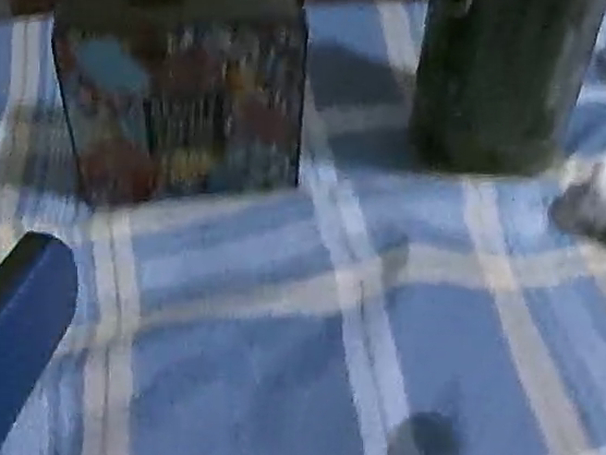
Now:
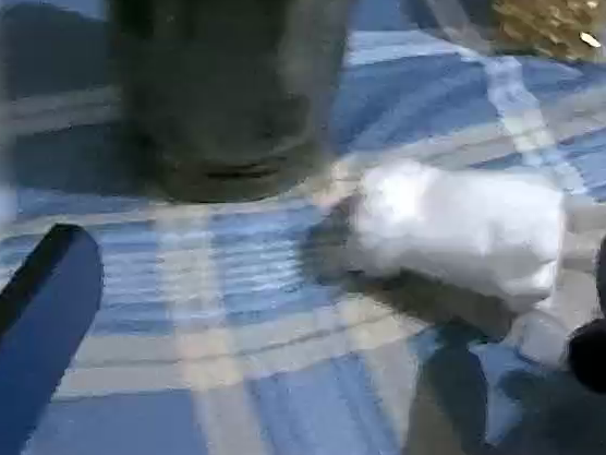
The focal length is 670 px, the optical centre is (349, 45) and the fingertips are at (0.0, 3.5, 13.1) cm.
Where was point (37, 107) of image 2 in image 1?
[339, 114]
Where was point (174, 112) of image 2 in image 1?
[471, 113]
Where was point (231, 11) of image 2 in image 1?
[526, 44]
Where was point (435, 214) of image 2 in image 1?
out of view
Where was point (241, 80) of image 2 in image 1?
[520, 93]
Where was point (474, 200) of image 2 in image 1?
out of view
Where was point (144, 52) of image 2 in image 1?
[462, 69]
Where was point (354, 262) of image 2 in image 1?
[591, 213]
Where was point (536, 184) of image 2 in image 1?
out of view
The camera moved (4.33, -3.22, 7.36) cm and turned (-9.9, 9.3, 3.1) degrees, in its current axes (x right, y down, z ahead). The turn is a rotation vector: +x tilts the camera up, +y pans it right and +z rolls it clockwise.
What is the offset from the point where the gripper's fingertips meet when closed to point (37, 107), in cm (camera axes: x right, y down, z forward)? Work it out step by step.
In image 1: (339, 114)
Lens distortion: too large to triangulate
Depth ≈ 16.6 cm
Right of the camera ≈ -8.4 cm
Down from the camera ≈ 1.7 cm
From the fingertips = (right, down, depth) - fingertips = (-8.4, 1.7, 16.6) - (0.0, 3.5, 13.1) = (-8.4, -1.8, 3.5) cm
Between the fingers? no
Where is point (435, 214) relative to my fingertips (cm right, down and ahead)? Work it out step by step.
In image 1: out of view, so can't triangulate
Depth ≈ 13.4 cm
Right of the camera = (x - centre x) · depth / focal length = (435 - 349) · 13.4 / 670 = 1.7 cm
Down from the camera = (y - centre y) · depth / focal length = (214 - 45) · 13.4 / 670 = 3.4 cm
From the fingertips = (right, down, depth) - fingertips = (1.7, 3.4, 13.4) - (0.0, 3.5, 13.1) = (1.7, -0.1, 0.3) cm
Between the fingers? yes
